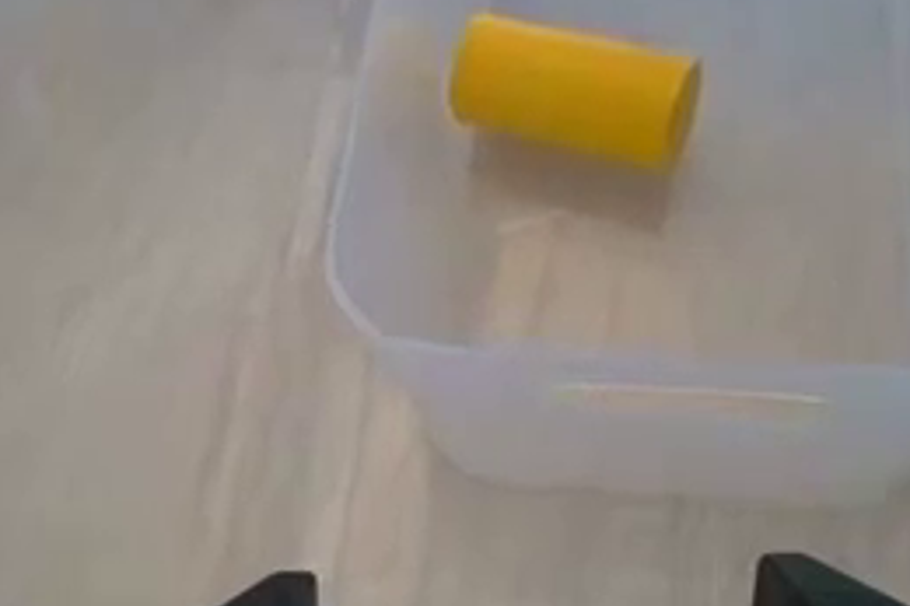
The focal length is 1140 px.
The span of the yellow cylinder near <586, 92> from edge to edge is 0.029 metres.
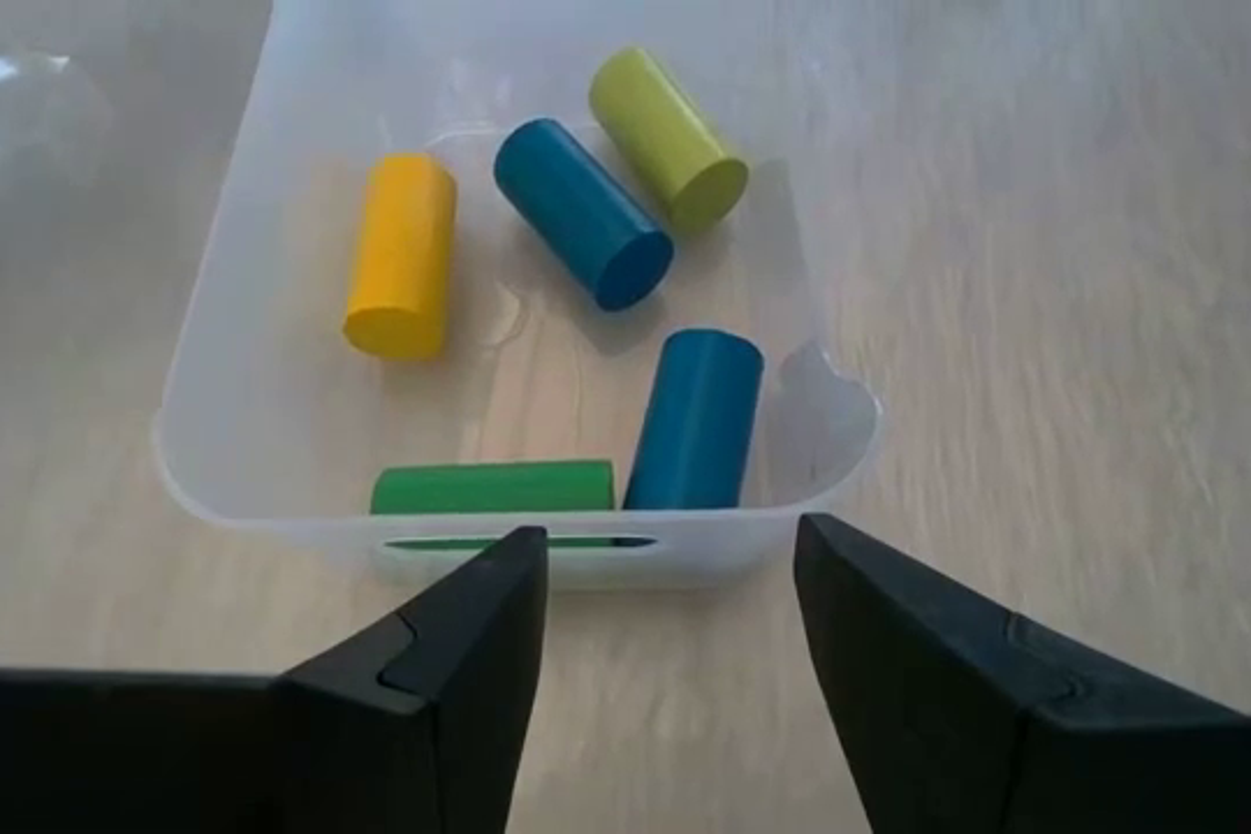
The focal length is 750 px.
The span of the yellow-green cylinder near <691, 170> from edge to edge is 0.026 metres.
